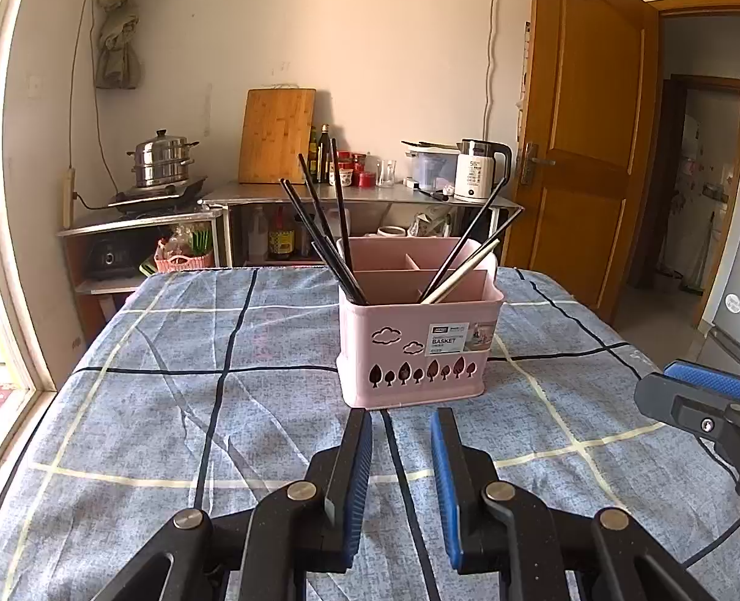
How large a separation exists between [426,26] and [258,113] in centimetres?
88.3

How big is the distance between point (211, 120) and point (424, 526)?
1.795 m

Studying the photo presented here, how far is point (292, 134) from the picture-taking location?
1.527 meters

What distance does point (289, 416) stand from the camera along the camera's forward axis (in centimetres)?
33.2

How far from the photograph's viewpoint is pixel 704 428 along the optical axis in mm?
92

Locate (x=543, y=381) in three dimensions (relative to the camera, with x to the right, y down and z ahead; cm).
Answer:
(19.4, 9.0, 38.3)

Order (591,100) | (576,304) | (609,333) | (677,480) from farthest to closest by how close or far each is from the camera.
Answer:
(591,100) → (576,304) → (609,333) → (677,480)

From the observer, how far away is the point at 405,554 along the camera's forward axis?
0.701 ft

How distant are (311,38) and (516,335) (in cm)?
163.1

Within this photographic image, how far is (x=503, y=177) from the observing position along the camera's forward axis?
1.351m

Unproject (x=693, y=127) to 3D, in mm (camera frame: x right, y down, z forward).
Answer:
(2940, -1703, 2235)

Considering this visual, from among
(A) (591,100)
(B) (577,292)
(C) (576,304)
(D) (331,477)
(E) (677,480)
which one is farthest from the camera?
(B) (577,292)

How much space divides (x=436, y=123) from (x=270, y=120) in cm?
77.1

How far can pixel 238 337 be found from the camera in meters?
0.454

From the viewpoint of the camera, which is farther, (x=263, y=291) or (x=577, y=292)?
(x=577, y=292)

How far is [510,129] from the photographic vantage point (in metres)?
1.690

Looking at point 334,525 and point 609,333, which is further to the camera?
point 609,333

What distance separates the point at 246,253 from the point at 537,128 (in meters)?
1.372

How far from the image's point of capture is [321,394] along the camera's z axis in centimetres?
37.2

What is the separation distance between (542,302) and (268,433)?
490 mm

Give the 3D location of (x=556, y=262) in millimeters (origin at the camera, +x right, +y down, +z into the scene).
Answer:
(881, -191, 1633)

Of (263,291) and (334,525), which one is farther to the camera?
(263,291)

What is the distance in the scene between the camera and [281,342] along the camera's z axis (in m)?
0.447
